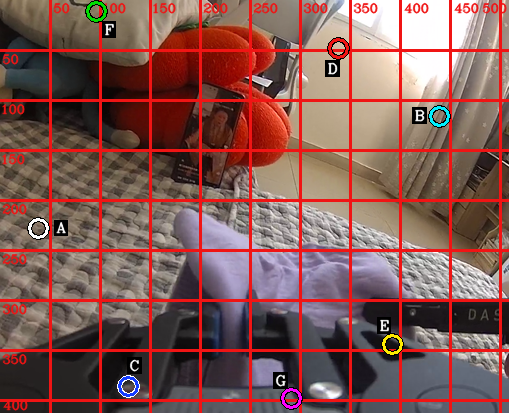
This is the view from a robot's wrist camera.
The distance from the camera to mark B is 199.9 cm.
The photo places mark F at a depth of 40.0 cm.
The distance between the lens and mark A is 28.9 cm.
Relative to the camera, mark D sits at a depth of 210.2 cm.
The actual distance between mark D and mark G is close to 244.8 cm.
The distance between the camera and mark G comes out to 5.6 cm.
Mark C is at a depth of 5.7 cm.
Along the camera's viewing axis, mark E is 7.8 cm out.
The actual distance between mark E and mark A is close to 34.2 cm.
